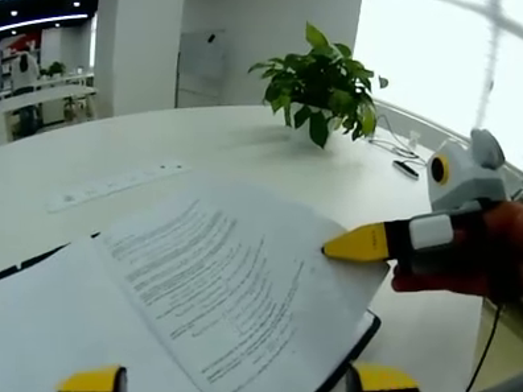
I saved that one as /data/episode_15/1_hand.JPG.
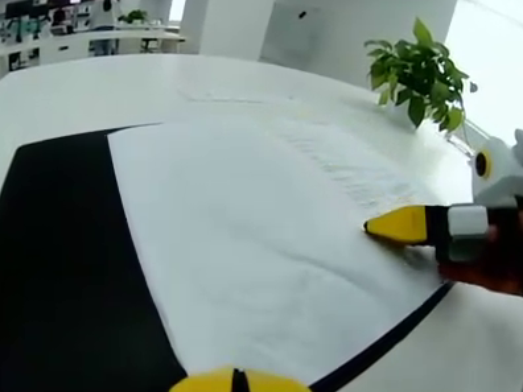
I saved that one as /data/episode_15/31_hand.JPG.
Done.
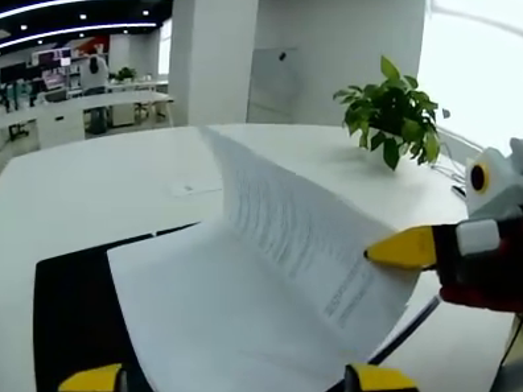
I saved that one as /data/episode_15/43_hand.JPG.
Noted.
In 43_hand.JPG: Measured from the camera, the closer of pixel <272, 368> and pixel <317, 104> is pixel <272, 368>.
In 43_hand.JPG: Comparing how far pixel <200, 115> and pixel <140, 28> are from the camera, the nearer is pixel <200, 115>.
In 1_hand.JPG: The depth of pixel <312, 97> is 759 millimetres.
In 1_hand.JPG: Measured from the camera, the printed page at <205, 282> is 272 millimetres away.
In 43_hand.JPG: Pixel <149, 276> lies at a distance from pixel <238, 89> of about 3001 millimetres.
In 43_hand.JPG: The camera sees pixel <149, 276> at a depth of 306 millimetres.
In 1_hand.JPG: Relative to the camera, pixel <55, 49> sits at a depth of 4851 millimetres.
